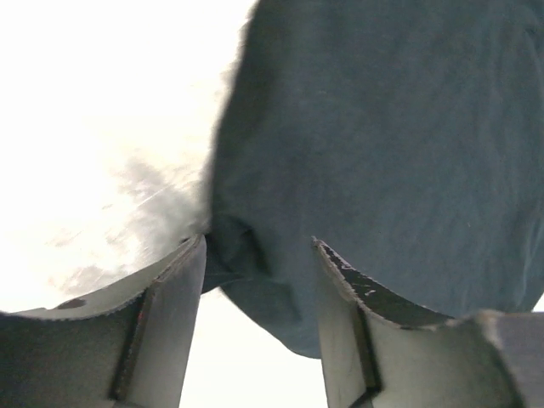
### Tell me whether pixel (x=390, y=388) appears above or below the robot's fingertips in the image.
In the image, pixel (x=390, y=388) is below the robot's fingertips.

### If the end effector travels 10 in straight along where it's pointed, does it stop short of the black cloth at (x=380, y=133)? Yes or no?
no

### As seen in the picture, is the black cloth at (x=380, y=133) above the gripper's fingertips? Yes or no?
Yes.

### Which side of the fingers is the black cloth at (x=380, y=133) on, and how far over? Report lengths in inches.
3.5 in to the right, approximately.

